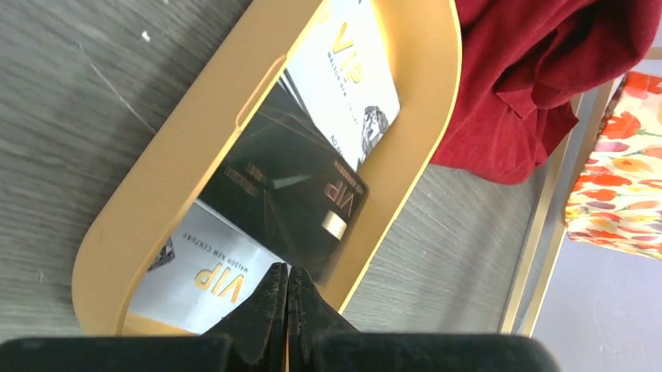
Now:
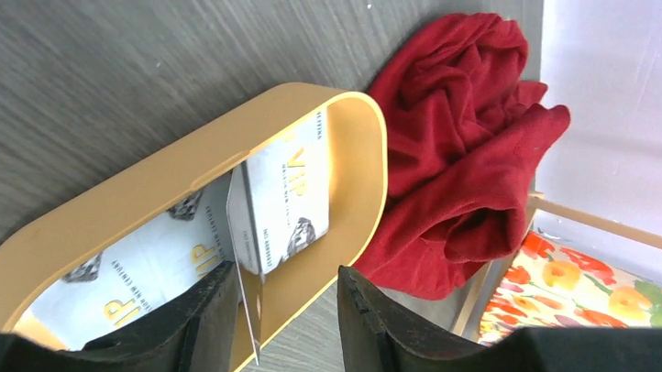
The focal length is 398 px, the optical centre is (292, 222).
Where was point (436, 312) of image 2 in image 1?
[514, 203]
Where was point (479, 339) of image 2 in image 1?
[565, 229]
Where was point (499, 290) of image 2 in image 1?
[593, 157]
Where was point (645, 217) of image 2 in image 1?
out of view
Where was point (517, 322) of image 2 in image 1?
[615, 195]
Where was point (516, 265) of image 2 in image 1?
[619, 112]
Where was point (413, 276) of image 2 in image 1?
[491, 149]
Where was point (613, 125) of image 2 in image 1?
out of view
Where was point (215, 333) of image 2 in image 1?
on the gripper
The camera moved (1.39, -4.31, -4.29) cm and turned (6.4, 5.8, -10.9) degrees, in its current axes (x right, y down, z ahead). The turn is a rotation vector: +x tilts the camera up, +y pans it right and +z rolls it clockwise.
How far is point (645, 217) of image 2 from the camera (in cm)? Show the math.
In image 1: out of view, so can't triangulate
Depth by eye ≈ 61.2 cm
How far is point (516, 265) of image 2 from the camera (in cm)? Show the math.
In image 1: (619, 112)
Lens distortion: small
Corrected for the turn = (619, 112) rotated by (-6.4, -5.8, 10.9) degrees = (562, 219)
Parallax in x = 562 - 516 = 46 px
Pixels from centre = 562 - 292 = 270 px
Depth = (focal length × move right - pixels from centre × move ahead) / parallax = (398 × 1.39 - 270 × (-4.29)) / 46 = (553.22 - (-1158.3)) / 46 = 1711.52 / 46 = 37.2 cm
